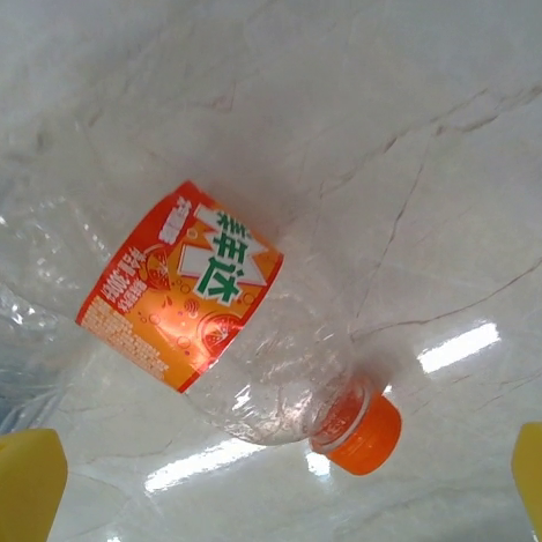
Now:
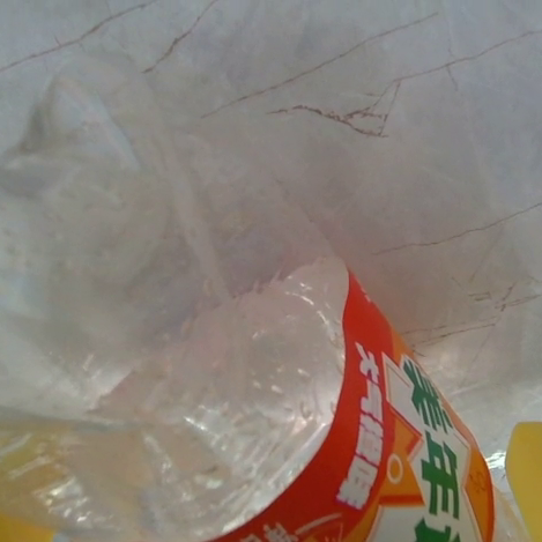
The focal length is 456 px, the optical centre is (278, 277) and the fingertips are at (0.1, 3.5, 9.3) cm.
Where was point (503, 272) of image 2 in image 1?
[314, 175]
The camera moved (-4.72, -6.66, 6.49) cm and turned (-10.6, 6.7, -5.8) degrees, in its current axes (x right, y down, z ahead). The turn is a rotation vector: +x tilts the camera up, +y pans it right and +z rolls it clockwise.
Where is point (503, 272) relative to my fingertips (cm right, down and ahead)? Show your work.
In image 1: (314, 175)
Lens distortion: small
Without the rotation = (314, 175) rotated by (10.6, -6.7, 5.8) degrees = (276, 84)
Disparity in x = 276 − 503 = -227 px
Pixels from centre = 276 − 278 = -2 px
Depth = (focal length × move right − pixels from centre × move ahead) ÷ disparity = (456 × (-4.72) − (-2) × 6.49) ÷ (-227) = (-2152.32 − (-12.98)) ÷ (-227) = -2139.34 ÷ (-227) = 9.4 cm
Right of the camera = (x − centre x) × depth ÷ focal length = (503 − 278) × 9.4 ÷ 456 = 4.6 cm
Down from the camera = (y − centre y) × depth ÷ focal length = (272 − 277) × 9.4 ÷ 456 = -0.1 cm
From the fingertips = (right, down, depth) − fingertips = (4.6, -0.1, 9.4) − (0.1, 3.5, 9.3) = (4.5, -3.6, 0.1) cm
Would the fingertips close on that exact spot? no
